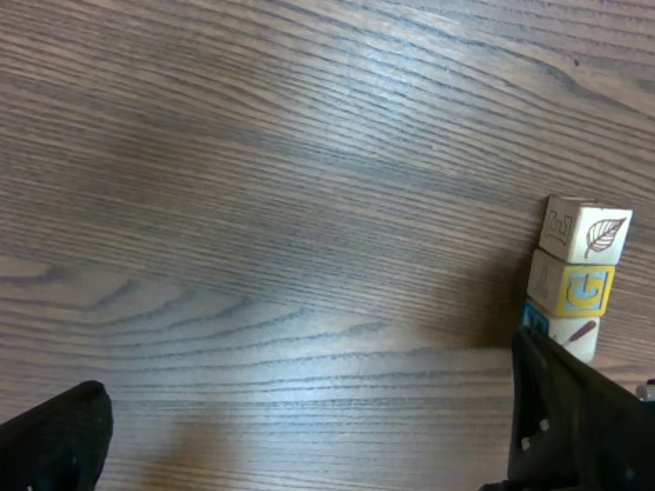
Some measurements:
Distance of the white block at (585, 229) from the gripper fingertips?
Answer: Right now, the white block at (585, 229) is 7.5 inches from the gripper tips.
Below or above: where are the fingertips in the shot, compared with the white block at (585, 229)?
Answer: The fingertips appear below the white block at (585, 229) in the shot.
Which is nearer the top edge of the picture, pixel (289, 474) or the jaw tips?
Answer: The jaw tips are closer to the top edge than pixel (289, 474).
